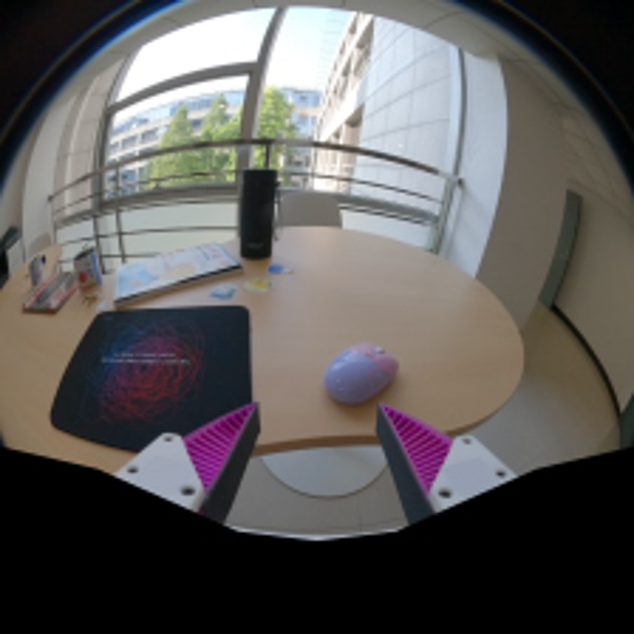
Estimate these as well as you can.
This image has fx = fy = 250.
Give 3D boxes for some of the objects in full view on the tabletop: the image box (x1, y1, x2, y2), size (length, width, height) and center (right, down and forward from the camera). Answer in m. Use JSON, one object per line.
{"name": "purple computer mouse", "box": [323, 342, 399, 405], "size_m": [0.081, 0.056, 0.038], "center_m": [0.050, 0.066, 0.271]}

